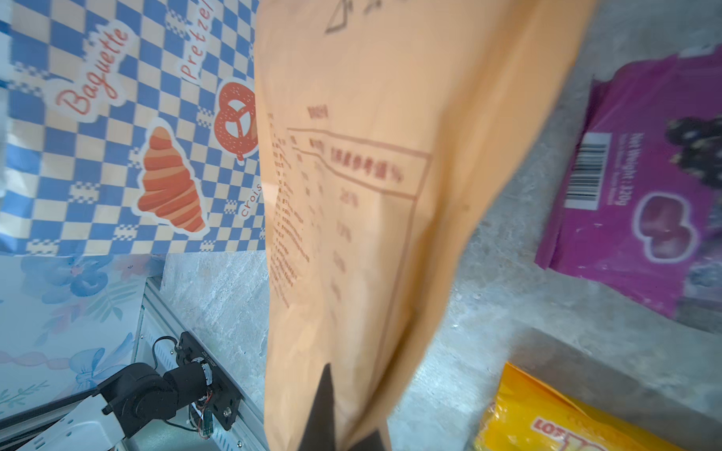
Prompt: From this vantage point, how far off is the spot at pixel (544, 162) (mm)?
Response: 243 mm

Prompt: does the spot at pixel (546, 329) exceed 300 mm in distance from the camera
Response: No

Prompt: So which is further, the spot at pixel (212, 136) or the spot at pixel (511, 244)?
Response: The spot at pixel (511, 244)

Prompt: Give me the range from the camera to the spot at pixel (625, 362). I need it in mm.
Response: 214 mm

